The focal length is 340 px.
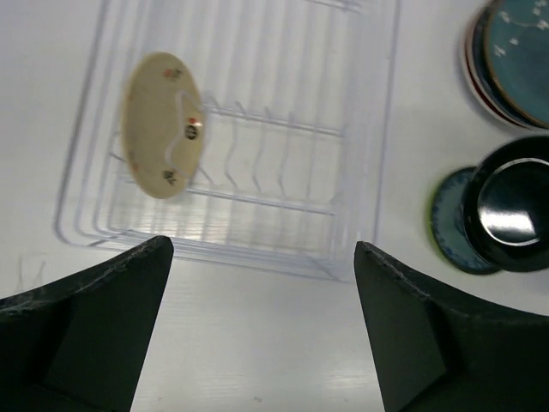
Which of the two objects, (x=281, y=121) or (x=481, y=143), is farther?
(x=481, y=143)

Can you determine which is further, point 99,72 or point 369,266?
point 99,72

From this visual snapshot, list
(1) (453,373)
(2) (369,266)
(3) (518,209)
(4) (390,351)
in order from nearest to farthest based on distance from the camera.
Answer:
(1) (453,373)
(4) (390,351)
(2) (369,266)
(3) (518,209)

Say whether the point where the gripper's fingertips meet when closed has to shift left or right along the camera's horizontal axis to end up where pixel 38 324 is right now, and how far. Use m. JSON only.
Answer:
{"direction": "left", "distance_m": 0.043}

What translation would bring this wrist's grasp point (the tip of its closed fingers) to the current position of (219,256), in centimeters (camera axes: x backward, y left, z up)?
(-27.7, 6.6, -4.2)

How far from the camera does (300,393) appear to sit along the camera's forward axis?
422mm

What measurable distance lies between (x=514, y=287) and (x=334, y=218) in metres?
0.279

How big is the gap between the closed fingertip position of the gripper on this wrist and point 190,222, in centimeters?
29.5

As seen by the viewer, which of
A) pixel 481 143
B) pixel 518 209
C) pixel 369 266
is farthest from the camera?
pixel 481 143

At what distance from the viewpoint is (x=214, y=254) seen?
0.426 metres

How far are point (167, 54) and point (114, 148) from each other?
15.5 centimetres

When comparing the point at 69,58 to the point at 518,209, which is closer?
the point at 518,209

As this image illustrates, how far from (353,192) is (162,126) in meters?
0.256

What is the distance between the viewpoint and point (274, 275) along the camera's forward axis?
43.2 cm

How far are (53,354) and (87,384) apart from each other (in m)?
0.018

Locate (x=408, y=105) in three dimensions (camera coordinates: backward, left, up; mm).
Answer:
(-480, -192, 152)

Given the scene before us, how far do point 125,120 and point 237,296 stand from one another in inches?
9.58

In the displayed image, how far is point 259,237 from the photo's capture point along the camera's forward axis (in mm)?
434

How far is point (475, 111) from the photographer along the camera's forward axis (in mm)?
493

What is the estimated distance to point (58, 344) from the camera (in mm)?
74

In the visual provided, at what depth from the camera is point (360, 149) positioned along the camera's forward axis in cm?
46.3

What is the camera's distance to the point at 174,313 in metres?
0.414

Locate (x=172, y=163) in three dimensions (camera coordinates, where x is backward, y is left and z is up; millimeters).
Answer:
(-395, 122, 55)

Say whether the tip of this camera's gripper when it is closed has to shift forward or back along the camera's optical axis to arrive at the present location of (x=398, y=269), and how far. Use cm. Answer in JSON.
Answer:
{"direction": "back", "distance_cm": 4.4}

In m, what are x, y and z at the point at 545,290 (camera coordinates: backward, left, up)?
(-0.474, -0.386, -0.115)

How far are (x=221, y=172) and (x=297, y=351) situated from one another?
0.250 metres

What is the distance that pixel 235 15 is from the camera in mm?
462
